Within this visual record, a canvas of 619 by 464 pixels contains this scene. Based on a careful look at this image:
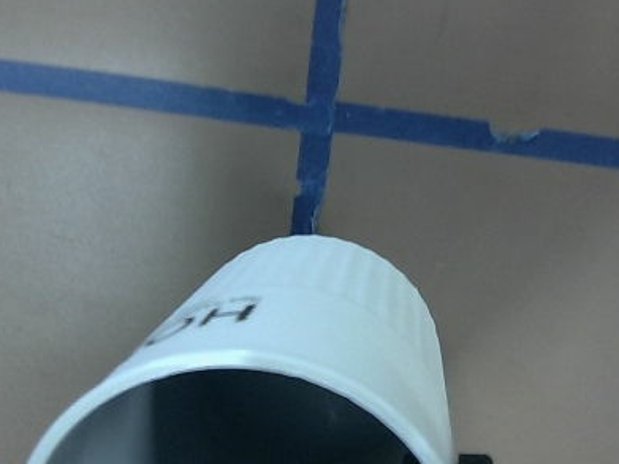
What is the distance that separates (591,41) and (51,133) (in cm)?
17.2

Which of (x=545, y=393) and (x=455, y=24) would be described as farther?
(x=545, y=393)

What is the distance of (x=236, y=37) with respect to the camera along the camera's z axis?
23.0 centimetres

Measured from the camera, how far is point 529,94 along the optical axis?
0.226 meters

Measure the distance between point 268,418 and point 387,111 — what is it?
104 mm

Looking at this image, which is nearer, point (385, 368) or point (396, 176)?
point (385, 368)

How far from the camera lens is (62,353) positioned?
25.8 centimetres

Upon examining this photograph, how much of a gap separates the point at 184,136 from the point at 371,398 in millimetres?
132

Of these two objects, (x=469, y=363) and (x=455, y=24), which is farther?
(x=469, y=363)

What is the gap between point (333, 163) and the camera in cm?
23.6

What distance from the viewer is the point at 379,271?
0.659 feet

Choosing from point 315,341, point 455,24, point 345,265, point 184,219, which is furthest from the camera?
point 184,219

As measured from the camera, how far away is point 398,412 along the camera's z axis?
132 mm

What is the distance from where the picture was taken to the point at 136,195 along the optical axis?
24.4 centimetres

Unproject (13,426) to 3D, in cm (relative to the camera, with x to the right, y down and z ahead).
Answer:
(-10.2, 6.7, 26.6)

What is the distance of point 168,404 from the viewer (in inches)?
8.27

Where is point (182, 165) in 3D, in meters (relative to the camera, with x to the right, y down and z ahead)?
(-0.040, -0.021, 0.240)

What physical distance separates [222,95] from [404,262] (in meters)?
0.079

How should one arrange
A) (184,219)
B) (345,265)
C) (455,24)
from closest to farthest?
(345,265) < (455,24) < (184,219)

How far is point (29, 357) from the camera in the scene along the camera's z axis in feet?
0.850

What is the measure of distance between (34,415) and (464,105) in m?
0.180

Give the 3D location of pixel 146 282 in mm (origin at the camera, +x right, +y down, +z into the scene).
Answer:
(-53, 17, 250)
